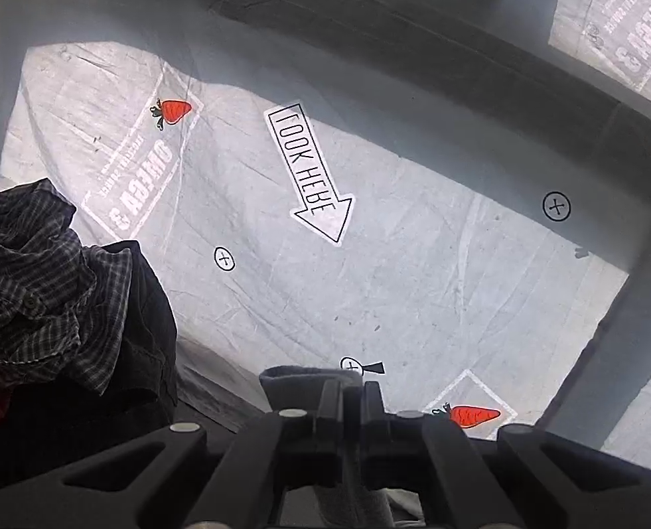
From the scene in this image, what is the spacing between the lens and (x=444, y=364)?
508mm

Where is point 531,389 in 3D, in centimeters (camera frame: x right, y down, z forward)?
(21.8, 13.3, 48.5)

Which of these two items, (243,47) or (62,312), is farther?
(243,47)

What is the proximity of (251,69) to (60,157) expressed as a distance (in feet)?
0.90

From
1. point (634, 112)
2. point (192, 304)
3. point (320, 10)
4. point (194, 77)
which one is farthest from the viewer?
point (192, 304)

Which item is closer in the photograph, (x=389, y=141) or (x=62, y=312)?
(x=62, y=312)

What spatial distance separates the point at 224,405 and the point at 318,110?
1.176 feet

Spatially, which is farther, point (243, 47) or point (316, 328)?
point (316, 328)

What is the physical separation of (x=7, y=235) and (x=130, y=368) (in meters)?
0.20

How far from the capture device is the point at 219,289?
1.895 feet

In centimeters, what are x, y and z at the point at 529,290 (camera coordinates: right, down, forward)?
(20.2, 2.5, 46.3)

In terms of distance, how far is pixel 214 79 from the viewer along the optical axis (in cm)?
49.8

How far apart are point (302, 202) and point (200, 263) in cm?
15.3

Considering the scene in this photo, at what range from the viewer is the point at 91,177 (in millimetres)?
562

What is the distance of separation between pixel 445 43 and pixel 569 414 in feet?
1.34

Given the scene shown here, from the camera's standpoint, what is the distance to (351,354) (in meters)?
0.54

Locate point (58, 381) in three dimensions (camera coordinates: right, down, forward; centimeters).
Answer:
(-23.4, 10.0, 38.0)

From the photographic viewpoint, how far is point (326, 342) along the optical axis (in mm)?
544

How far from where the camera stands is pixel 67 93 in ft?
1.73

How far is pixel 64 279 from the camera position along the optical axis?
0.43 metres

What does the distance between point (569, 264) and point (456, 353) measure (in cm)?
14.9

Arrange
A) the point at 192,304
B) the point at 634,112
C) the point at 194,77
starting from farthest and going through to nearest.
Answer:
the point at 192,304, the point at 194,77, the point at 634,112

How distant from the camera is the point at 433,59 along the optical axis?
0.44 metres
